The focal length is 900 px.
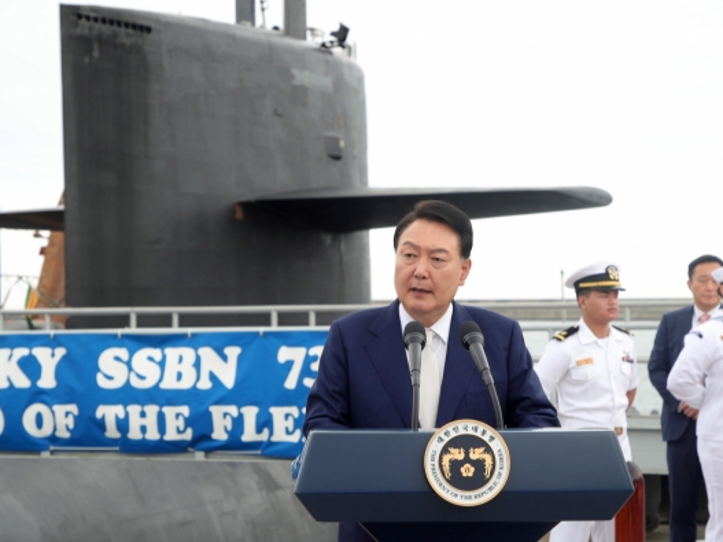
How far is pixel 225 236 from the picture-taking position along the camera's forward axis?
7.27m

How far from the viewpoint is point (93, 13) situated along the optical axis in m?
6.79

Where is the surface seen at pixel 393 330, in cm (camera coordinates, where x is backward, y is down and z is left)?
(-237, 16, -8)

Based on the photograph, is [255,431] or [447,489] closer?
[447,489]

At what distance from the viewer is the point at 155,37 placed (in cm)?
698

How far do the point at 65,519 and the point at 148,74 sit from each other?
3511 millimetres

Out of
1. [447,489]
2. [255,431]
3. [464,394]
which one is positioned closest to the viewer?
[447,489]

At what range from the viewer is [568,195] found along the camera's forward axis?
6.83m

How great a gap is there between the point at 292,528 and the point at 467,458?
4.34 meters

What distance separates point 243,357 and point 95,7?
2.85m

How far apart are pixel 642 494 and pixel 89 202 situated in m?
4.39

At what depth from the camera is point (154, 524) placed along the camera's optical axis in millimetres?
5101

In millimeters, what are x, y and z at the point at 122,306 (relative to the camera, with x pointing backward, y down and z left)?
(-7077, 278, 1861)

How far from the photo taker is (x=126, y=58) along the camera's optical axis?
271 inches

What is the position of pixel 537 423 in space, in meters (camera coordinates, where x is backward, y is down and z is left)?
(-2.26, 0.38, -0.44)

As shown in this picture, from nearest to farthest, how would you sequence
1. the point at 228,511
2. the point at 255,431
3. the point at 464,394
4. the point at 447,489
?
the point at 447,489, the point at 464,394, the point at 228,511, the point at 255,431

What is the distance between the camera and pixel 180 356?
6910mm

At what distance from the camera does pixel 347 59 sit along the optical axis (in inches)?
336

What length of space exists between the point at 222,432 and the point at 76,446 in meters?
1.13

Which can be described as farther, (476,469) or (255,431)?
(255,431)

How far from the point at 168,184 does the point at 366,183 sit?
7.96ft

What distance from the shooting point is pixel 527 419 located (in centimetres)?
228

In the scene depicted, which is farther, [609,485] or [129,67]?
[129,67]
